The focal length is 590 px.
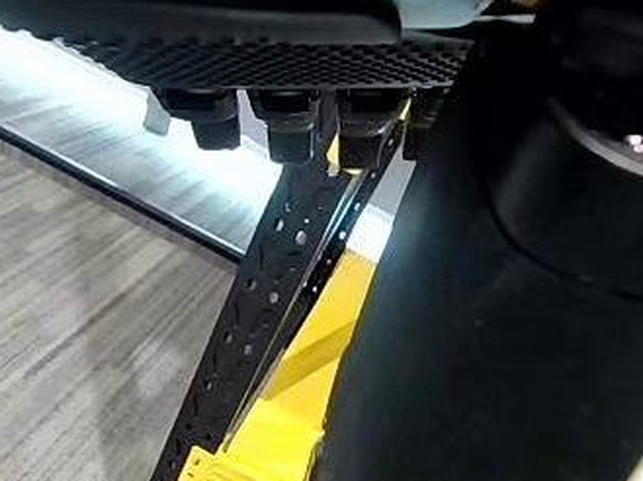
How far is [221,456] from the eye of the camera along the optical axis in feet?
1.808

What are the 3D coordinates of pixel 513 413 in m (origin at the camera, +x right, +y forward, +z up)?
(0.022, 0.068, -0.020)

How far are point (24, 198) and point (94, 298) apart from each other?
0.771ft

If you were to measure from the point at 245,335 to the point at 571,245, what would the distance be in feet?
1.571

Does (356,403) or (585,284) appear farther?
(356,403)

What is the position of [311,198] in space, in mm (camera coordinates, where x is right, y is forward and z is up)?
(-7, 464, 32)

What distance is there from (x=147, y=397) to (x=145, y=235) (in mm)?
313

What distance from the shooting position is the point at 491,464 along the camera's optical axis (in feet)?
0.231

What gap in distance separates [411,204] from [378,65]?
2.1cm

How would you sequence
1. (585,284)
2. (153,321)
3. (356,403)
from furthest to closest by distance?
(153,321)
(356,403)
(585,284)

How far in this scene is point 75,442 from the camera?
68.7 cm

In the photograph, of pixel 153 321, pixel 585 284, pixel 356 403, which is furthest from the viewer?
pixel 153 321

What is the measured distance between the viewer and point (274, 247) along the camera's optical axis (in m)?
0.486

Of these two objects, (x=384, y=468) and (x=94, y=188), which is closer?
(x=384, y=468)

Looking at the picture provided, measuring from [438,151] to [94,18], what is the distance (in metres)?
0.041

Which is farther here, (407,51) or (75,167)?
(75,167)

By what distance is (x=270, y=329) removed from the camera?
1.678 feet

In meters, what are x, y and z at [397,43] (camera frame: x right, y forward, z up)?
(0.009, 0.071, 0.024)

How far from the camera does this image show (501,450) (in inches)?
2.73

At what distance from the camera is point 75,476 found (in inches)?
25.90

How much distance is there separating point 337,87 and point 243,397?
47.9 centimetres

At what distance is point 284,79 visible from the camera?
3.55 inches

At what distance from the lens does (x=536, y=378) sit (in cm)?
6.5
